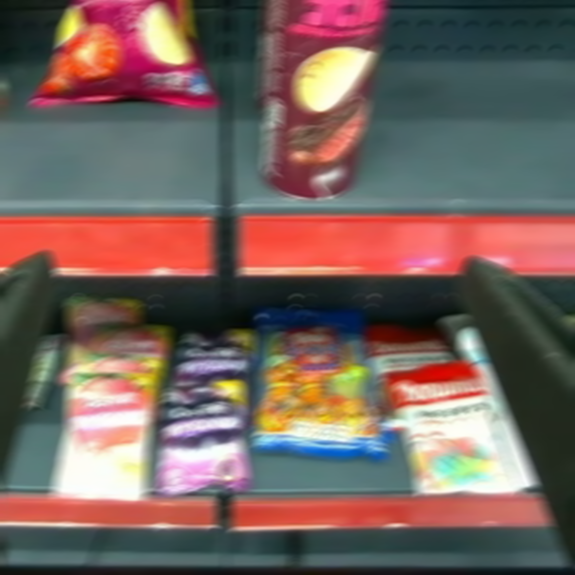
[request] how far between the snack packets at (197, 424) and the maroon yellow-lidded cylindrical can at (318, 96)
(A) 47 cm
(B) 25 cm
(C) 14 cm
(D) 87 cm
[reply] A
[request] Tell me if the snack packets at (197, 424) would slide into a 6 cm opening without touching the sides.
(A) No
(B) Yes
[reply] A
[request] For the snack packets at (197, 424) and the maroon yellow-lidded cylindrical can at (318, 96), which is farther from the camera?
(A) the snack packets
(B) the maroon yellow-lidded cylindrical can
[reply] A
